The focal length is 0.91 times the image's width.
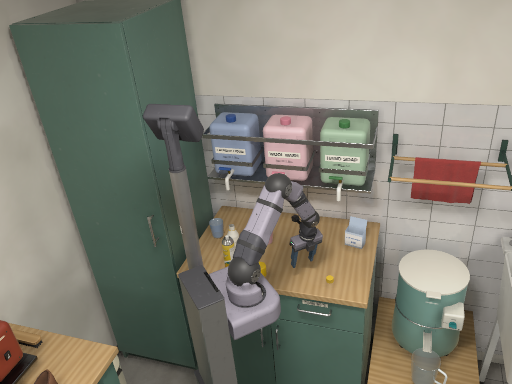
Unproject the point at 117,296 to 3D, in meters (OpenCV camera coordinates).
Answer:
(-0.742, 0.560, 2.520)

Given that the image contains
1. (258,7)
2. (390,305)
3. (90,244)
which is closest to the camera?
(258,7)

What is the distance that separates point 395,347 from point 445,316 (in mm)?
384

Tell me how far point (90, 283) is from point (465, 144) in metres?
2.001

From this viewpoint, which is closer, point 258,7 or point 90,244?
point 258,7

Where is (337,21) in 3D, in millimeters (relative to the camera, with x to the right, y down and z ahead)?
(334, -699, 1929)

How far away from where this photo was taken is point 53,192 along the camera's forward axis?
7.275 feet

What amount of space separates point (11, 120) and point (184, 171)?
973mm

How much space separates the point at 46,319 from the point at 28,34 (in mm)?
1299

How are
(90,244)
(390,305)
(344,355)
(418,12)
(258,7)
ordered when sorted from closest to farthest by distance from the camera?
(418,12) < (258,7) < (344,355) < (90,244) < (390,305)

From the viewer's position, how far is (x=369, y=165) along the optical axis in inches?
86.92

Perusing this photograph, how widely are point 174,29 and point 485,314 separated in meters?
2.099

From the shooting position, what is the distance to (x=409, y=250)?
94.39 inches

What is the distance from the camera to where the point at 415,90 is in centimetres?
197.7

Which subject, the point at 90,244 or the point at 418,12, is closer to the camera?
the point at 418,12

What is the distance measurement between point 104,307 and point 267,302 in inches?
58.23

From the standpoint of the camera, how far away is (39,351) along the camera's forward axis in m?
1.826

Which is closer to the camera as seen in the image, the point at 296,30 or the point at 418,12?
the point at 418,12

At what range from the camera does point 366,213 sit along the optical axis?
7.747 feet

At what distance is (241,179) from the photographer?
2.245 meters

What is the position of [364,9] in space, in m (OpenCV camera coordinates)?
(0.432, -0.727, 1.874)

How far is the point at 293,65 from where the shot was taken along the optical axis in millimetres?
2082

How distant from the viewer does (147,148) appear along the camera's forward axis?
1938 mm
